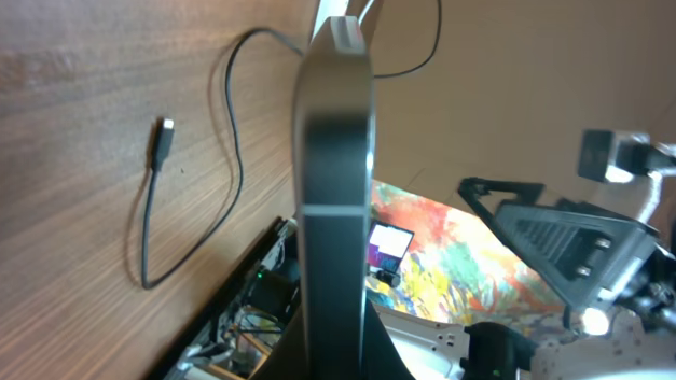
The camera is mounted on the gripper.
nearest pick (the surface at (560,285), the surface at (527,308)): The surface at (560,285).
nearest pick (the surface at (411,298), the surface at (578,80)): The surface at (578,80).
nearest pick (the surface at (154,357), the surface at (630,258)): The surface at (630,258).
